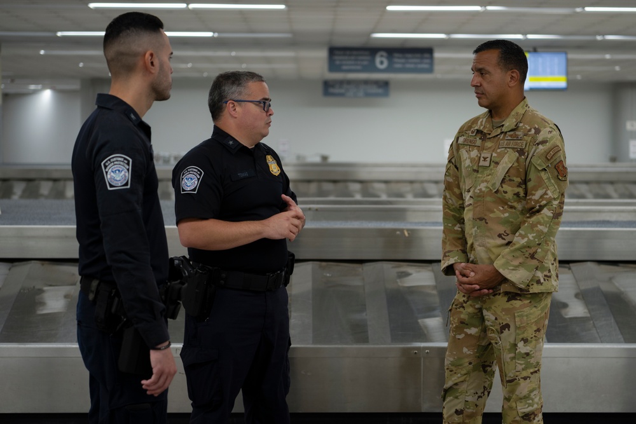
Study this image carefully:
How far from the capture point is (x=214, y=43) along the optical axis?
15.5 meters

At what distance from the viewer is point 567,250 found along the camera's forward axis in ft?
11.3

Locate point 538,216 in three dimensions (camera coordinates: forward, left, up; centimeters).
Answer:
(225, -80, -2)

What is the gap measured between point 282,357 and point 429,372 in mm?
1003

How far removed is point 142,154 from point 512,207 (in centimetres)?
139

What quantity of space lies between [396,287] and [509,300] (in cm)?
123

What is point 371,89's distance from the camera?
22.0 meters

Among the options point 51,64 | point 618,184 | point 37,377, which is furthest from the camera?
point 51,64

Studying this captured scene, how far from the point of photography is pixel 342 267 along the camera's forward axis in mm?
3611

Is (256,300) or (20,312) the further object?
(20,312)

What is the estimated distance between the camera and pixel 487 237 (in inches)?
92.7

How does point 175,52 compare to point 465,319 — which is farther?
point 175,52

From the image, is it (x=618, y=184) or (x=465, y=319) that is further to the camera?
(x=618, y=184)

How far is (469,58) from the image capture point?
17.5 meters

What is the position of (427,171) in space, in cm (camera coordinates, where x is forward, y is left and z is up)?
(1158, -205, 76)

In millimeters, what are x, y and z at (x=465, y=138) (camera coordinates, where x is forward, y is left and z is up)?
(2449, -587, 290)

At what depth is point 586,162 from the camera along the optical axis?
2336 cm

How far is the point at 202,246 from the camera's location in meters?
2.17

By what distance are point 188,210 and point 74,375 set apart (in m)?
1.37

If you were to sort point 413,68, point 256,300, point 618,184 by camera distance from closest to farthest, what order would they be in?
point 256,300, point 618,184, point 413,68

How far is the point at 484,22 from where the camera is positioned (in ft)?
41.5

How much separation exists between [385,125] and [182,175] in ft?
71.3

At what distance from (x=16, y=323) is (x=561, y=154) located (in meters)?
2.78
